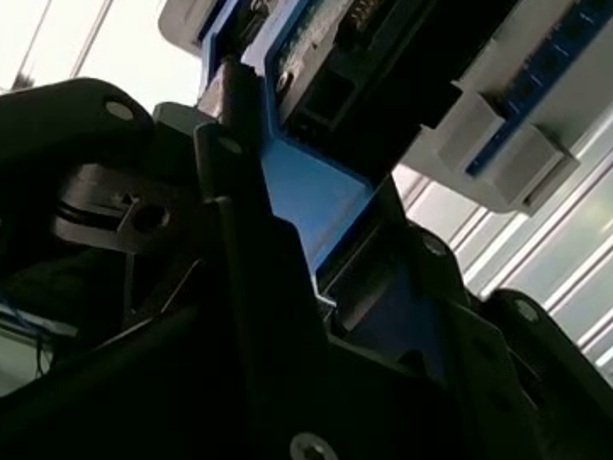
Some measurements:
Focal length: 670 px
(1) For this image, determine the depth of point (348,433).
Solution: 2.8 inches
(2) Please report the distance between the lens and point (325,347).
Solution: 3.2 inches
(3) From the camera's point of view, is point (471,226) or point (522,362) farther away?
Solution: point (471,226)
(4) From where this photo was taken, how far away is point (274,179)?
Solution: 4.9 inches
(5) How far from the camera would you say point (581,280) is?
Solution: 15.9 inches
(6) If I drew a straight line from point (274,179) to point (325,347), how long would it be?
Solution: 2.0 inches
(7) Give me the depth of point (562,233).
Solution: 15.0 inches
